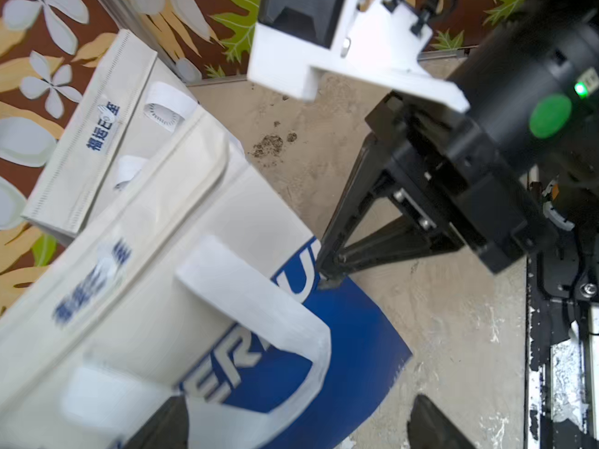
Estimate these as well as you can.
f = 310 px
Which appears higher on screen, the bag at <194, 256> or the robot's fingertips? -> The bag at <194, 256>
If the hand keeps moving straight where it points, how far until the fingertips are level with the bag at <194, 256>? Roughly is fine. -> Around 3 inches
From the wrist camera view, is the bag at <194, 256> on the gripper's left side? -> Yes
